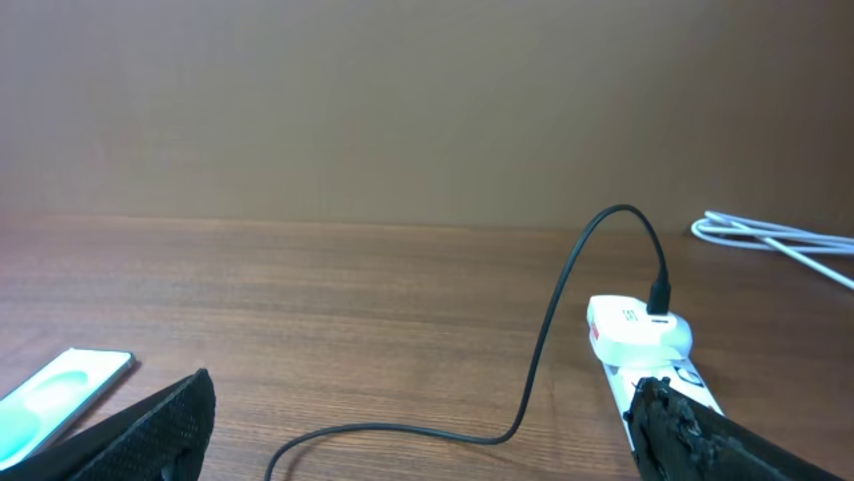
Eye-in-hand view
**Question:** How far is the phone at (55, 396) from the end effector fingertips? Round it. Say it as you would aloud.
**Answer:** thirty-nine centimetres

